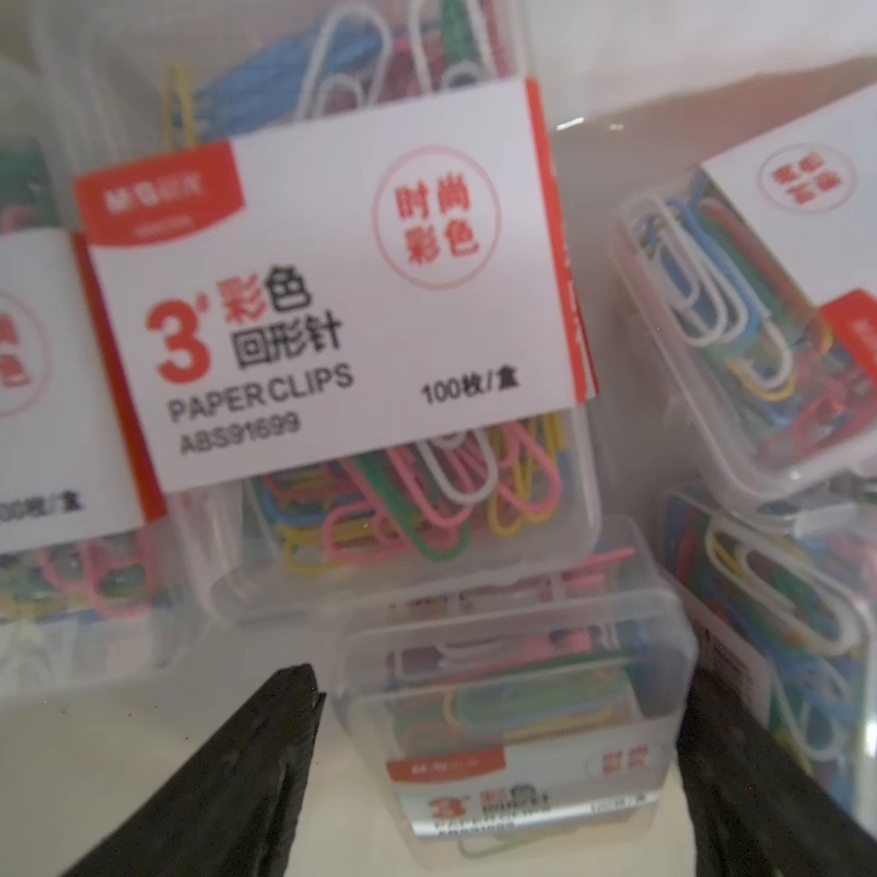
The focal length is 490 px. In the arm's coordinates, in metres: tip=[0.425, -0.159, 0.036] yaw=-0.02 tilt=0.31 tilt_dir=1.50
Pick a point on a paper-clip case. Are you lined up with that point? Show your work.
Paper-clip case: at (510, 692)
Spot straight below the gripper: (483, 699)
Offset right in the image ≈ 0.004 m
Offset up in the image ≈ 0.018 m
Image right, in the arm's axes = (cos(yaw), sin(yaw)) = (cos(-0.02), sin(-0.02)) = (1.000, -0.020)
Image up, in the arm's axes = (-sin(yaw), cos(yaw)) = (0.020, 1.000)
Move = offset right × image right + offset up × image up = 0.004 × (1.000, -0.020) + 0.018 × (0.020, 1.000) = (0.004, 0.018) m
Target = tip + move = (0.425, -0.159) + (0.004, 0.018) = (0.429, -0.141) m
Distance to move = √(0.004² + 0.018²) = 0.018 m
Lined up (within 0.02 m)? 0.018 < 0.02, so yes
